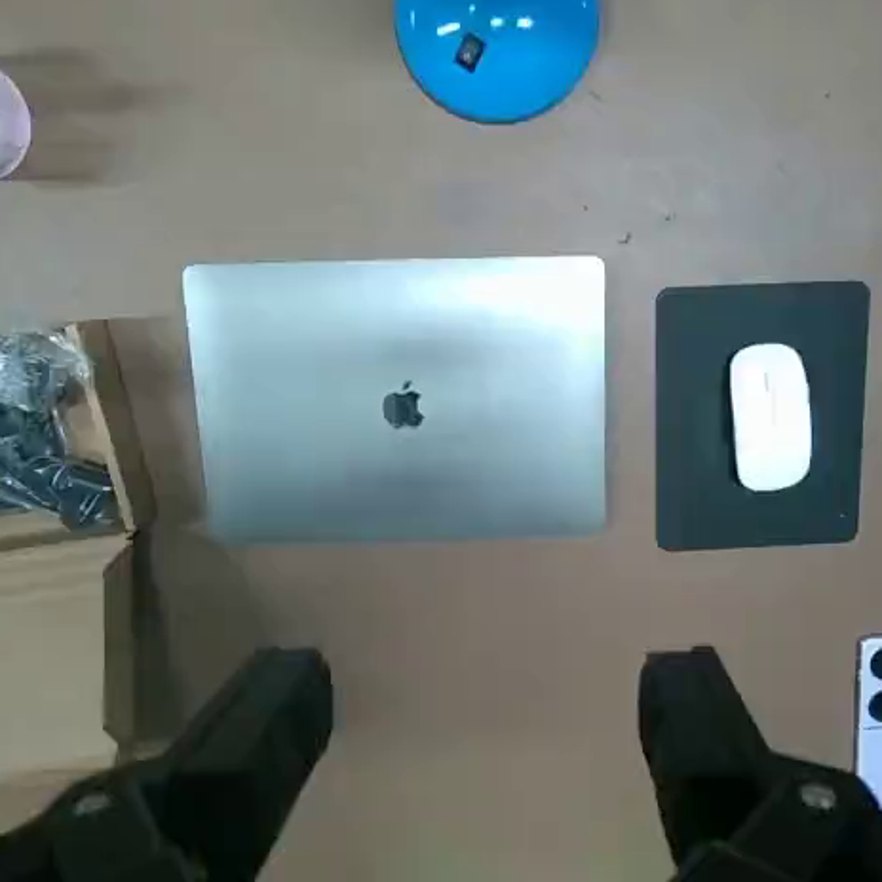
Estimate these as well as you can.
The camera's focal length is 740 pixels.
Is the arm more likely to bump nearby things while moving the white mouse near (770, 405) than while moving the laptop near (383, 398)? no
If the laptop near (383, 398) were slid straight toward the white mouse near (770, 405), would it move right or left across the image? right
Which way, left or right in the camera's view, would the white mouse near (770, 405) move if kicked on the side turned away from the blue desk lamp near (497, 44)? left
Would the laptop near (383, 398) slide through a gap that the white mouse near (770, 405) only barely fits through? no
